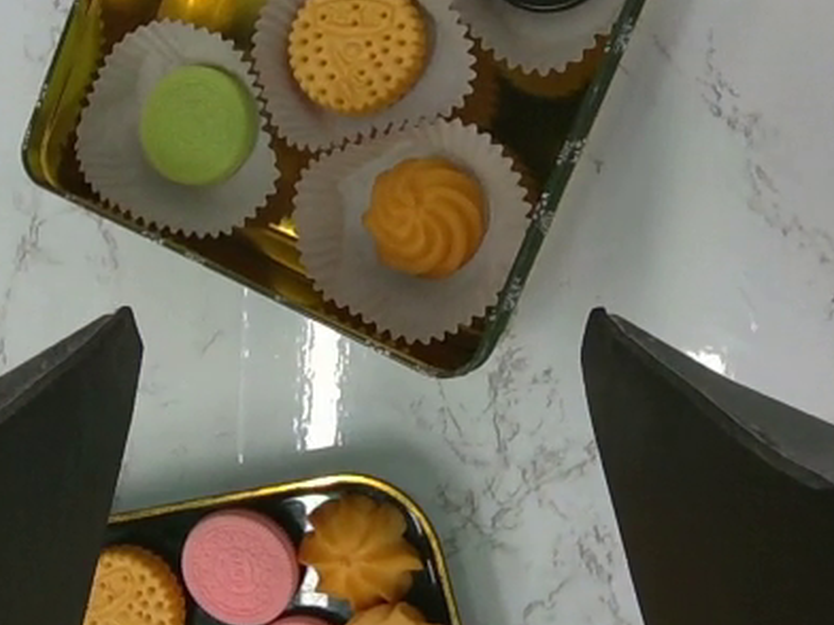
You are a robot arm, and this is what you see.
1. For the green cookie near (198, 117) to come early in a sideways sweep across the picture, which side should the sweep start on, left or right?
left
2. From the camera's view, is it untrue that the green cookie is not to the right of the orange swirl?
no
